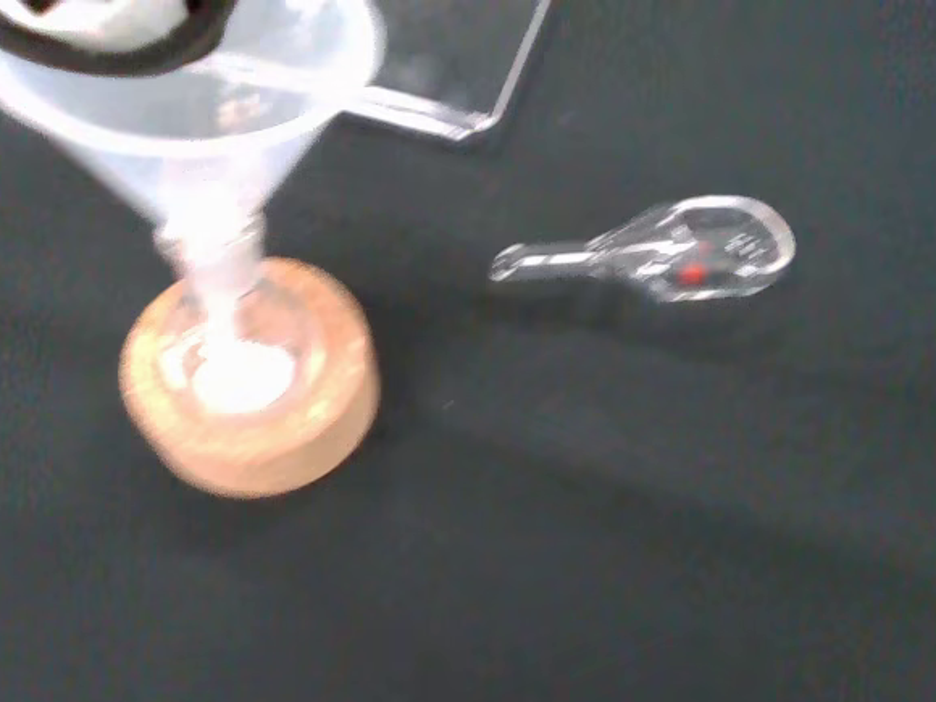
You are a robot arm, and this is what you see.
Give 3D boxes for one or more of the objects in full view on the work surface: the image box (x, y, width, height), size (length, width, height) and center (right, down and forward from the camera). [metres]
1. clear plastic scoop: [489, 195, 307, 107]; [0.111, 0.031, 0.026]; [0.065, -0.036, 0.368] m

